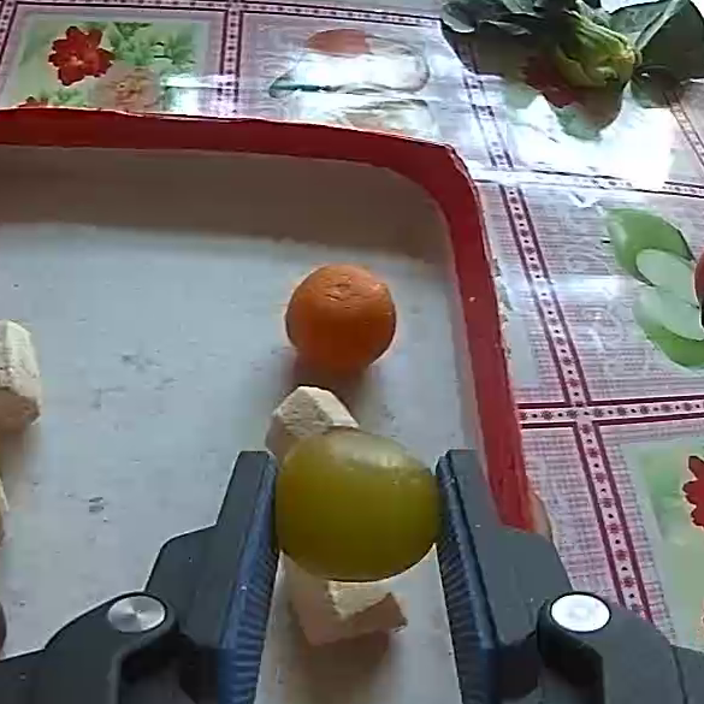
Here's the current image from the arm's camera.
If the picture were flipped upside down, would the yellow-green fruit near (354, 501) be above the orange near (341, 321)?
yes

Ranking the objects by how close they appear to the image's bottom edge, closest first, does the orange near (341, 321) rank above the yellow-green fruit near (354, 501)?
no

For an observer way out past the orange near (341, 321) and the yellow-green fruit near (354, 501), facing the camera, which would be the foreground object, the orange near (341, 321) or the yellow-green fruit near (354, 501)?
the orange

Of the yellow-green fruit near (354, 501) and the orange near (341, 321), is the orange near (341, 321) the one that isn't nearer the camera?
yes

